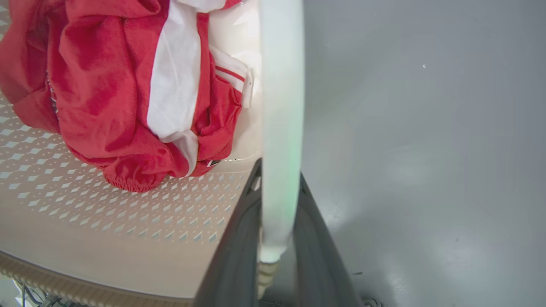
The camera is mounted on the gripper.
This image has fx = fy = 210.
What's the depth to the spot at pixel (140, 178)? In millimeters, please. The camera is 199 mm from the spot at pixel (140, 178).
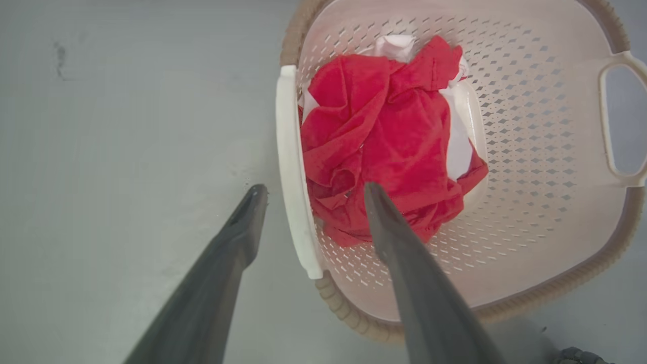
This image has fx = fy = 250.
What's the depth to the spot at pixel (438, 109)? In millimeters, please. The camera is 261 mm from the spot at pixel (438, 109).
